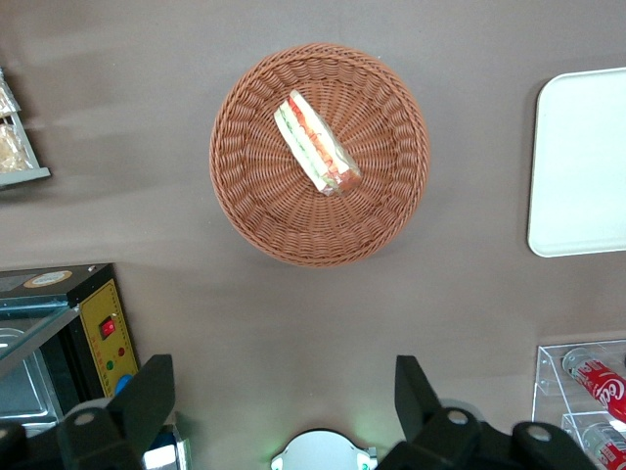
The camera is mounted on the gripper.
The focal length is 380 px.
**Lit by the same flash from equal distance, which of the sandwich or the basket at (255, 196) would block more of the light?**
the basket

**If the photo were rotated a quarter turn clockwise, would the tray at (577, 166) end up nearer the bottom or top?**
bottom

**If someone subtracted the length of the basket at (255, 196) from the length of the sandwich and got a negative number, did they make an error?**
no

